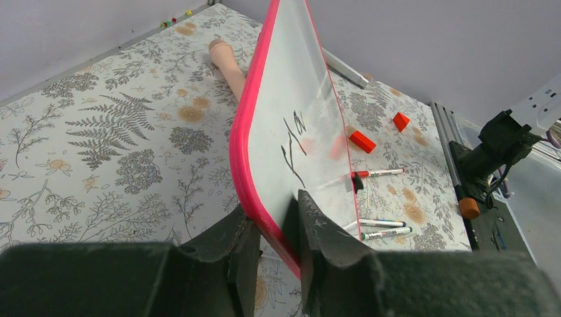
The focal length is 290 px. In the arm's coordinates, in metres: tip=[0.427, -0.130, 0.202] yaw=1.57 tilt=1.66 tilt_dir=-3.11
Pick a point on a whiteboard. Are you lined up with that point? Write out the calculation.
Whiteboard: pixel (289, 150)
Going straight down, the gripper lands at: (277, 197)
Error right in the picture ≈ 0.002 m
Error up in the picture ≈ 0.026 m
Picture right, in the arm's axes = (cos(yaw), sin(yaw)) = (cos(1.57), sin(1.57)) = (0.001, 1.000)
Picture up, in the arm's axes = (-sin(yaw), cos(yaw)) = (-1.000, 0.001)
Move = error right · picture right + error up · picture up = 0.002 · (0.001, 1.000) + 0.026 · (-1.000, 0.001) = (-0.026, 0.002) m
Target = tip + move = (0.427, -0.130) + (-0.026, 0.002) = (0.401, -0.128) m
Distance to move = √((-0.026)² + 0.002²) = 0.026 m
Lined up (within 0.02 m)? 0.026 ≥ 0.02, so no
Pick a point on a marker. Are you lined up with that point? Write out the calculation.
Marker: pixel (398, 231)
Going straight down, the gripper lands at: (277, 197)
Error right in the picture ≈ 0.255 m
Error up in the picture ≈ 0.141 m (as if seen from straight overhead; perspective puts the point's pixel below the landing spot)
Picture right, in the arm's axes = (cos(yaw), sin(yaw)) = (cos(1.57), sin(1.57)) = (0.001, 1.000)
Picture up, in the arm's axes = (-sin(yaw), cos(yaw)) = (-1.000, 0.001)
Move = error right · picture right + error up · picture up = 0.255 · (0.001, 1.000) + 0.141 · (-1.000, 0.001) = (-0.141, 0.255) m
Target = tip + move = (0.427, -0.130) + (-0.141, 0.255) = (0.286, 0.125) m
Distance to move = √((-0.141)² + 0.255²) = 0.291 m
Lined up (within 0.02 m)? 0.291 ≥ 0.02, so no
